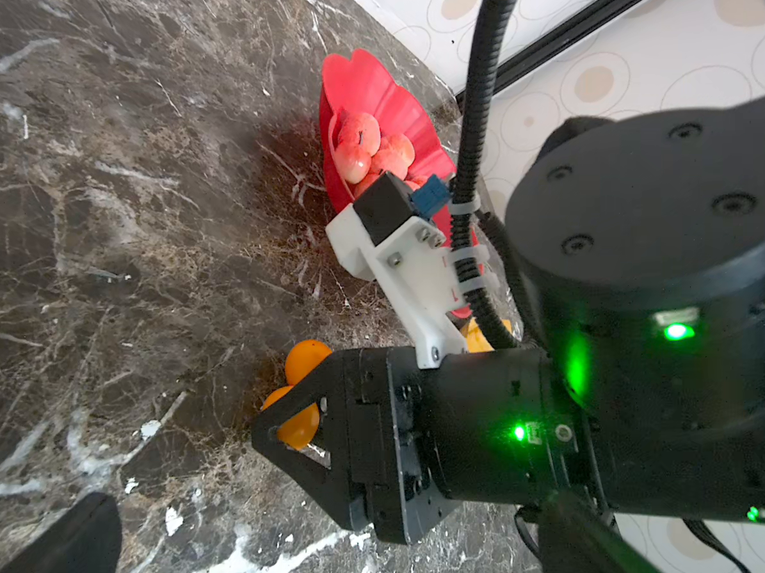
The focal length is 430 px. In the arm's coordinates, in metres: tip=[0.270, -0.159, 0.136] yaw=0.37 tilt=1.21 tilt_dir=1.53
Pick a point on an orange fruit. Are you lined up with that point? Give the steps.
Orange fruit: at (297, 433)
Spot straight below the gripper: (91, 537)
Offset right in the picture ≈ 0.088 m
Offset up in the picture ≈ 0.049 m
Picture right, in the arm's axes = (cos(yaw), sin(yaw)) = (cos(0.37), sin(0.37)) = (0.932, 0.362)
Picture up, in the arm's axes = (-sin(yaw), cos(yaw)) = (-0.362, 0.932)
Move = offset right × picture right + offset up × picture up = 0.088 × (0.932, 0.362) + 0.049 × (-0.362, 0.932) = (0.064, 0.078) m
Target = tip + move = (0.270, -0.159) + (0.064, 0.078) = (0.334, -0.081) m
Distance to move = √(0.064² + 0.078²) = 0.101 m
Lined up (within 0.02 m)? 0.101 ≥ 0.02, so no
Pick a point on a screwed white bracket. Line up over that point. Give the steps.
Screwed white bracket: at (408, 262)
Spot straight below the gripper: (91, 537)
Offset right in the picture ≈ 0.077 m
Offset up in the picture ≈ 0.108 m
Picture right, in the arm's axes = (cos(yaw), sin(yaw)) = (cos(0.37), sin(0.37)) = (0.932, 0.362)
Picture up, in the arm's axes = (-sin(yaw), cos(yaw)) = (-0.362, 0.932)
Move = offset right × picture right + offset up × picture up = 0.077 × (0.932, 0.362) + 0.108 × (-0.362, 0.932) = (0.033, 0.129) m
Target = tip + move = (0.270, -0.159) + (0.033, 0.129) = (0.303, -0.030) m
Distance to move = √(0.033² + 0.129²) = 0.133 m
Lined up already (within 0.02 m)? 0.133 ≥ 0.02, so no
